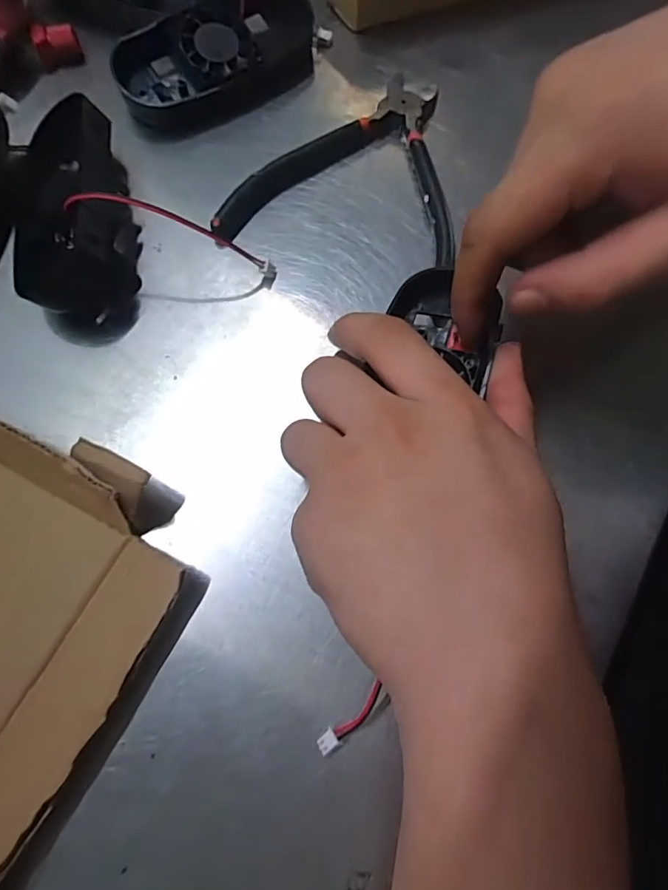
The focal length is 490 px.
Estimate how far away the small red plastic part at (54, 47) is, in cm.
28.0
